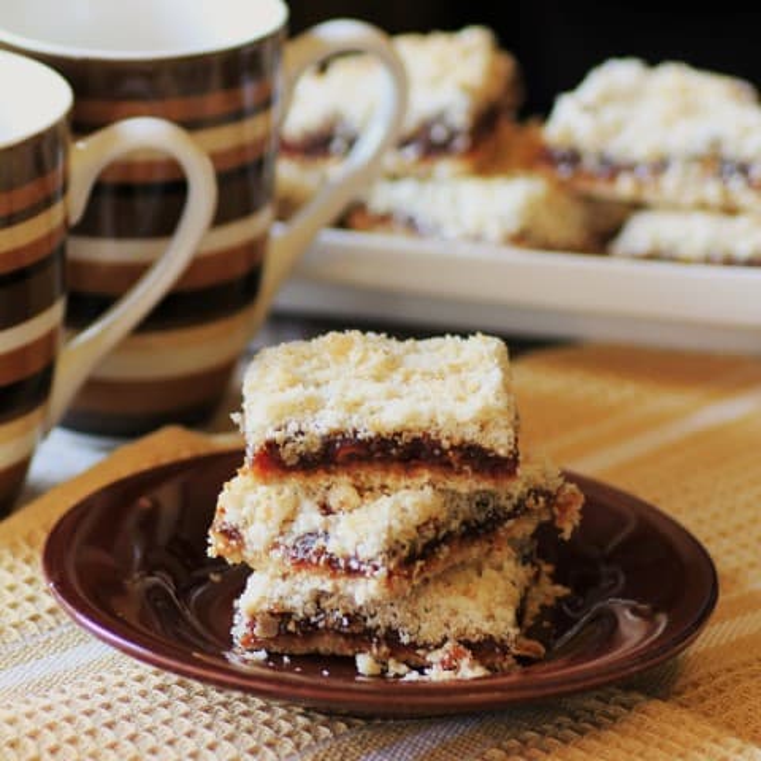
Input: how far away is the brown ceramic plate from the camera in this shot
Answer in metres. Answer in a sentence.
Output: Measured from the camera, the brown ceramic plate is 0.589 m away.
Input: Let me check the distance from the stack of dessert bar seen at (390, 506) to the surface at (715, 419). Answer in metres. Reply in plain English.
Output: Straight-line distance, the stack of dessert bar seen at (390, 506) to the surface at (715, 419): 0.205 m.
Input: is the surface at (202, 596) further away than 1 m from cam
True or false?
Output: false
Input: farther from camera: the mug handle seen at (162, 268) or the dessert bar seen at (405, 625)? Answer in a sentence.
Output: Of the mug handle seen at (162, 268) and the dessert bar seen at (405, 625), the more distant from the viewpoint is the mug handle.
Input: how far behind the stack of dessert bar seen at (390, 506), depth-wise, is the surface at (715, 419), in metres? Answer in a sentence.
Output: The surface at (715, 419) is more remote from the camera than the stack of dessert bar seen at (390, 506) by 0.181 m.
